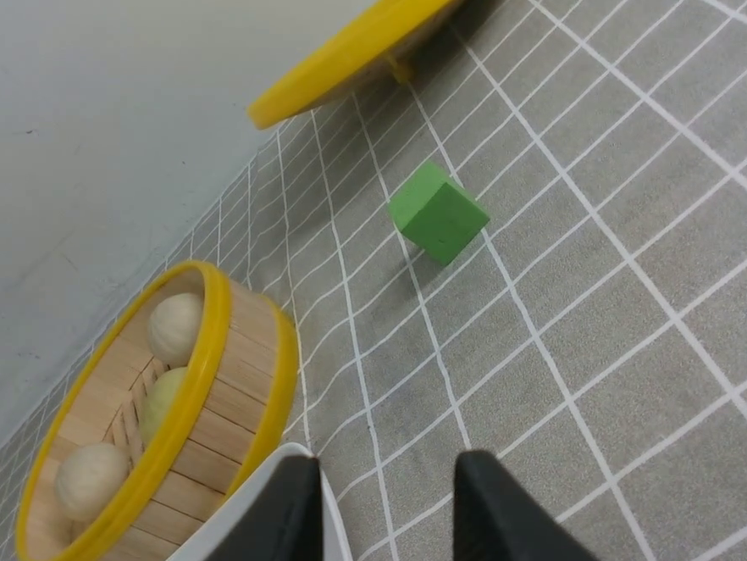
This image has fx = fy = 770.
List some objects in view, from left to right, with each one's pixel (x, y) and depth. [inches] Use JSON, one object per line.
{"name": "yellow round object", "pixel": [86, 480], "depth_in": 19.2}
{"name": "yellow round object", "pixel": [162, 394], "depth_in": 17.4}
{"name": "yellow round object", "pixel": [174, 324], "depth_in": 20.2}
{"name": "green cube", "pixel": [430, 209], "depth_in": 15.1}

